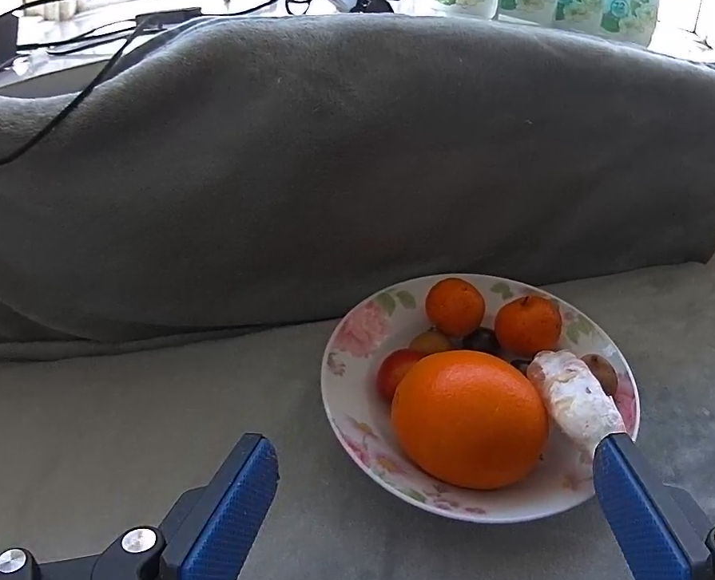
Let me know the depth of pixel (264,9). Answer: 314mm.
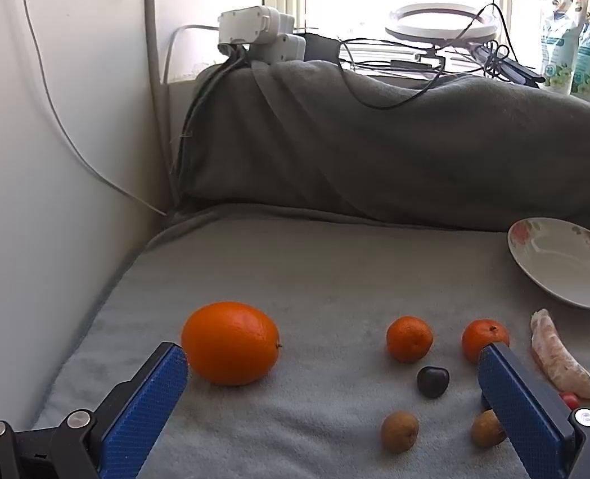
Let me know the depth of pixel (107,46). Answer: 301mm.
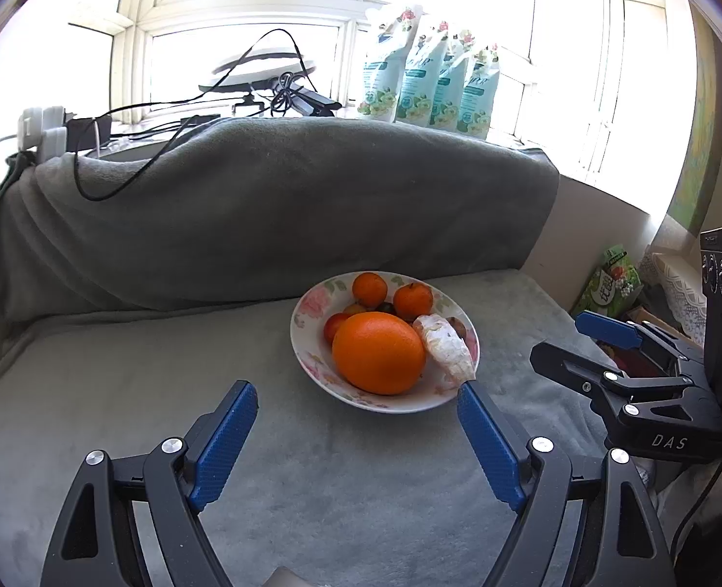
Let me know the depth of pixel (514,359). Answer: 296mm.
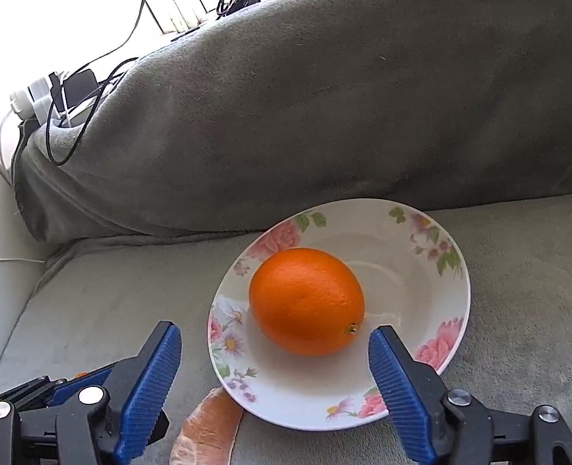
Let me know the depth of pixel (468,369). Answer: 167mm.
